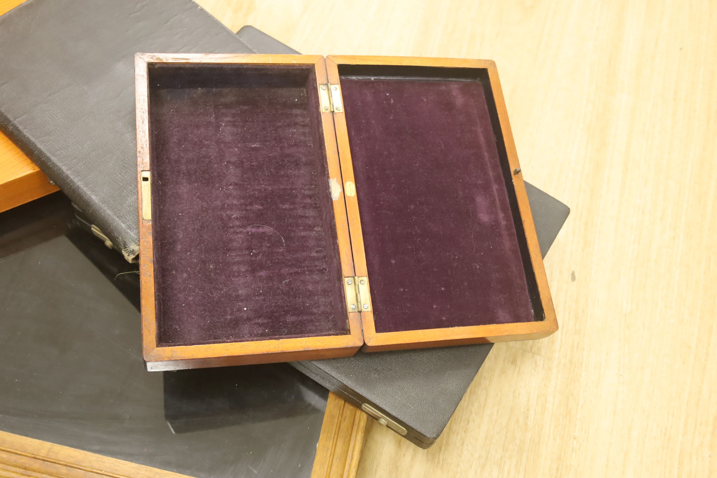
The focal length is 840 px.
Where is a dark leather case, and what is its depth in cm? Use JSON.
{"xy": [412, 372], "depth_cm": 55.6}
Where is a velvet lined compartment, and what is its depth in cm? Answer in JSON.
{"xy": [241, 206], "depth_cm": 56.8}
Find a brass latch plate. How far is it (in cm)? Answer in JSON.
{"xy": [146, 196], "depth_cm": 53.1}
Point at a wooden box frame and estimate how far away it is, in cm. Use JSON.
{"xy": [344, 234], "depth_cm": 54.3}
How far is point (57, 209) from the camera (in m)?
0.624
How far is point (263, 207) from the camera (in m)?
0.571
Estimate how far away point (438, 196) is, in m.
0.582
